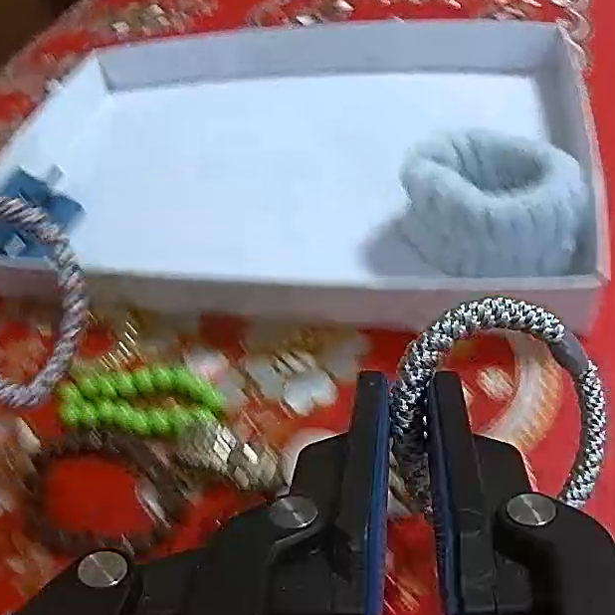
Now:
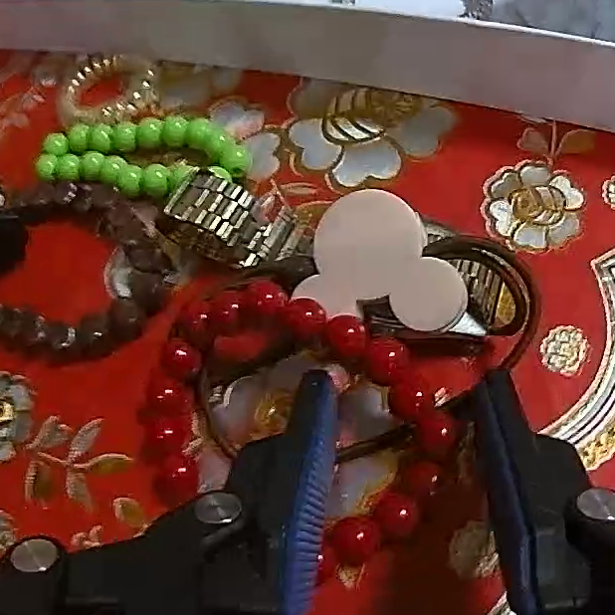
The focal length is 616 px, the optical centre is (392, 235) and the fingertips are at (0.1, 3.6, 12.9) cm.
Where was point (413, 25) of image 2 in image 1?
[326, 290]
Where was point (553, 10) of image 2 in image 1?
[429, 238]
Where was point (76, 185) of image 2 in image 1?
[98, 430]
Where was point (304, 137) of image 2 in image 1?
[258, 372]
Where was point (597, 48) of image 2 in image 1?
[460, 288]
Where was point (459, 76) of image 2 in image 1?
[365, 315]
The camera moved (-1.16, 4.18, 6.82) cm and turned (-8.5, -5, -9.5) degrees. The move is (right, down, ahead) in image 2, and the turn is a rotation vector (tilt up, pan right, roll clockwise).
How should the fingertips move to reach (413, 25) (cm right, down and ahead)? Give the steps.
Same point in image 1: (326, 290)
Lens distortion: small
Without the rotation = (326, 290) rotated by (8.5, 5, 9.5) degrees = (379, 192)
Disparity in y = 192 - 25 = 167 px
Pixels from centre = 192 - 235 = -43 px
Depth = (focal length * move down - pixels from centre * move ahead) / disparity = (616 * 4.18 - (-43) * 6.82) / 167 = (2574.88 - (-293.26)) / 167 = 2868.14 / 167 = 17.2 cm
Right of the camera ~ 0.6 cm
Down from the camera ~ -6.1 cm
From the fingertips = (right, down, depth) - fingertips = (0.6, -6.1, 17.2) - (0.1, 3.6, 12.9) = (0.5, -9.7, 4.3) cm
Between the fingers? no
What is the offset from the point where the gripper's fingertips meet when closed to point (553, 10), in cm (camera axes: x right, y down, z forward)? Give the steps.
Same point in image 1: (429, 238)
Lens distortion: too large to triangulate
Estimated depth ~ 18.4 cm
Right of the camera ~ 5.2 cm
Down from the camera ~ -7.2 cm
From the fingertips = (right, down, depth) - fingertips = (5.2, -7.2, 18.4) - (0.1, 3.6, 12.9) = (5.1, -10.8, 5.5) cm
Between the fingers? no
